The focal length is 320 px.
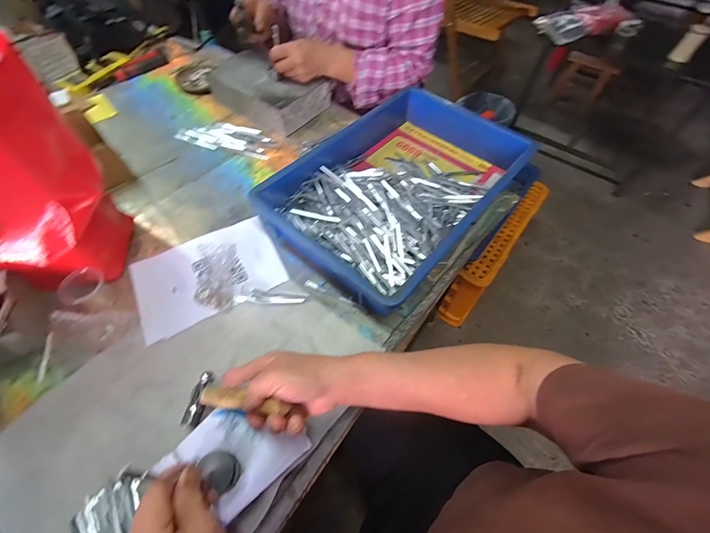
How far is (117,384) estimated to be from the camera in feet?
1.302

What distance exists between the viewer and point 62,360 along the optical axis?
0.412m

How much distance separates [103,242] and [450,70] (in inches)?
71.06

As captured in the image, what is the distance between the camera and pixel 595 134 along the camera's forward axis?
156.0cm

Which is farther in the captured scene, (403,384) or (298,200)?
(298,200)

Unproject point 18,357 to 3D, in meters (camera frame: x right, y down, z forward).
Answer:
(-0.430, 0.117, 0.409)

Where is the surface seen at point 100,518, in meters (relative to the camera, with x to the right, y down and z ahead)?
(-0.255, 0.253, 0.321)

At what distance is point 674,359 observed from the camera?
0.924 meters

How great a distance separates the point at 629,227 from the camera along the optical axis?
1.236 metres

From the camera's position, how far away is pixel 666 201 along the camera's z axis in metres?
1.247

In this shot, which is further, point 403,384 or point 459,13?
point 459,13

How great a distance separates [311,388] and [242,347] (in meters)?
0.183

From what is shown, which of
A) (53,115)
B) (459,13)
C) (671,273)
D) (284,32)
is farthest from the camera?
(459,13)

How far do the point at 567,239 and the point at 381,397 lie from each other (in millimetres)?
1183

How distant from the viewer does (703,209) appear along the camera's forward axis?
1.204 metres

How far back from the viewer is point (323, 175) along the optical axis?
56.2 centimetres

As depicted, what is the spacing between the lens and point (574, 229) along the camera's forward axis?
3.870 feet

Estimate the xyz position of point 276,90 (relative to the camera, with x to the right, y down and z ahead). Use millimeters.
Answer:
(-163, -364, 663)

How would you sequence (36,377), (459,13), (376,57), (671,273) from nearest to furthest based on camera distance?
(36,377)
(376,57)
(671,273)
(459,13)

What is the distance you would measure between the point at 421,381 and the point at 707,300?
4.204 ft

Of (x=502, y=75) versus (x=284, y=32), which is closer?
(x=284, y=32)

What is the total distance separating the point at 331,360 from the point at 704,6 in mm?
1617

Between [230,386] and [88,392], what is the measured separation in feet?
0.663
